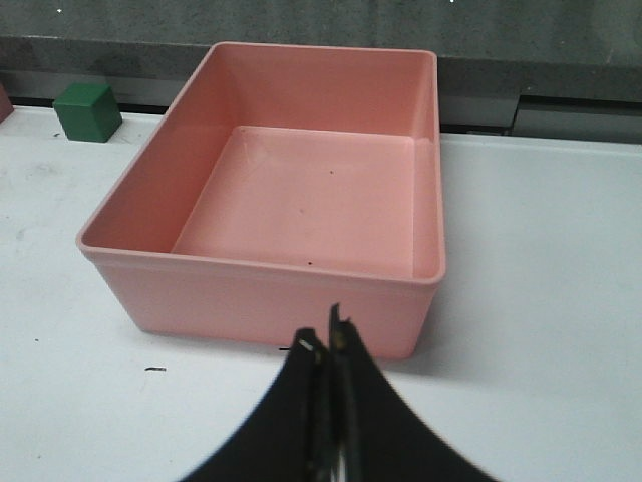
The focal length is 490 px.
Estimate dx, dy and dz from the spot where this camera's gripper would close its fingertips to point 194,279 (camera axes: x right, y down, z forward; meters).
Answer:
(-0.085, 0.001, 0.212)

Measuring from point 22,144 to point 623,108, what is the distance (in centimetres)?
68.4

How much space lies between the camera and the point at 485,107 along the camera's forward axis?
0.572m

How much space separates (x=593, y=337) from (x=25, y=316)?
0.454 metres

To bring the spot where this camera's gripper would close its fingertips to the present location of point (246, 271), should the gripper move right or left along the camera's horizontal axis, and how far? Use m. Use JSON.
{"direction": "left", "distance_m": 0.048}

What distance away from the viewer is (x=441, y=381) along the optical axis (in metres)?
0.361

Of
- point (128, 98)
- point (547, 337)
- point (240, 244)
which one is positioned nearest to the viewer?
point (547, 337)

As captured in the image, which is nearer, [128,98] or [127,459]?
[127,459]

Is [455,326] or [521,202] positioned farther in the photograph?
[521,202]

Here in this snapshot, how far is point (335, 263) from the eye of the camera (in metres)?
0.441

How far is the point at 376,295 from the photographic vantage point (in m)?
0.311

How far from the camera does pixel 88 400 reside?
1.170 feet

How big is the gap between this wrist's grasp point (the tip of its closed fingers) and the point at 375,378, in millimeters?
30

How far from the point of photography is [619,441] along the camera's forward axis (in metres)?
0.328

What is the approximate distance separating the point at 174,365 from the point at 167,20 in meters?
0.421

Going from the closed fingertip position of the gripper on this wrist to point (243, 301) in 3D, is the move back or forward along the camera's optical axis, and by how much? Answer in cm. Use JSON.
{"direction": "forward", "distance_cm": 22.5}

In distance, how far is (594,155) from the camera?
1.805 ft

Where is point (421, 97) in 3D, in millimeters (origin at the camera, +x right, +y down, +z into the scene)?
(112, -142, 535)

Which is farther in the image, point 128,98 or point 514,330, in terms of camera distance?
point 128,98

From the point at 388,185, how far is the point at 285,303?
0.227 meters

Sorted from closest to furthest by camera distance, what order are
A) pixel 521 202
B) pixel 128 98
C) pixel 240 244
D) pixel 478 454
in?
pixel 478 454 → pixel 240 244 → pixel 521 202 → pixel 128 98

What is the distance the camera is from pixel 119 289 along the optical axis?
0.352 meters

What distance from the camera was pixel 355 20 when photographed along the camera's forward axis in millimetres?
595

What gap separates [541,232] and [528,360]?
14.5cm

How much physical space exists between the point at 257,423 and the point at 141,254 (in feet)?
0.860

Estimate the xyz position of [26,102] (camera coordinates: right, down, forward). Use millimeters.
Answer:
(-390, -169, 668)

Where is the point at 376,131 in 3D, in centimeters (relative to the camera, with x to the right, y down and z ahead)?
(6.9, -11.5, 57.9)
